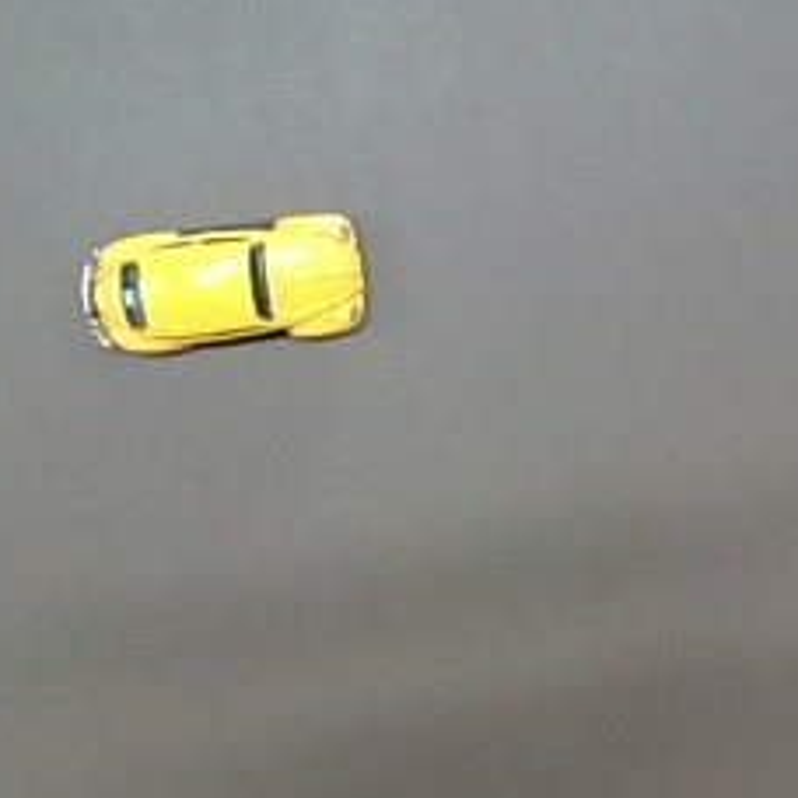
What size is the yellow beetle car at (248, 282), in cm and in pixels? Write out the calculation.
Physical span ≈ 11.1 cm
Edge pixels: (82, 299), (360, 271)
Span in the image = √((360 - 82)² + (299 - 271)²) = 279 px
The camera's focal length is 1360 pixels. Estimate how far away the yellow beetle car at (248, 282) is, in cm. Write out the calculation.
Distance = focal length × physical span / span in the image = 1360 × 11.1 / 279 = 54.1 cm
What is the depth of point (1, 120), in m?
0.54
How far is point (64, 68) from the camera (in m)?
0.53
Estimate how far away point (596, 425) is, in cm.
56.8
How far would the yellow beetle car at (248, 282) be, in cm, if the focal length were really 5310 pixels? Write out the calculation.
Distance = focal length × physical span / span in the image = 5310 × 11.1 / 279 = 211.3 cm
